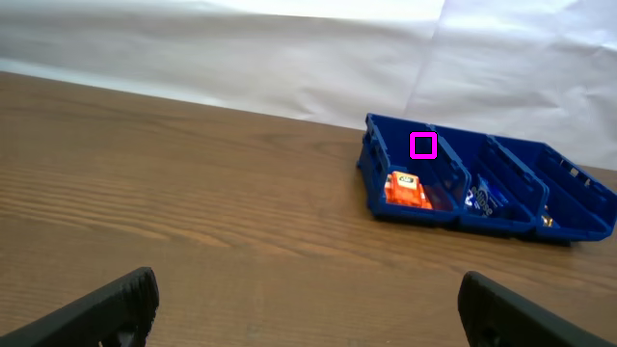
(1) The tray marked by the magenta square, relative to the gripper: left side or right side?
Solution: The tray marked by the magenta square? right.
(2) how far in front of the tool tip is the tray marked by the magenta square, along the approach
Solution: I'd say 0.377 m.
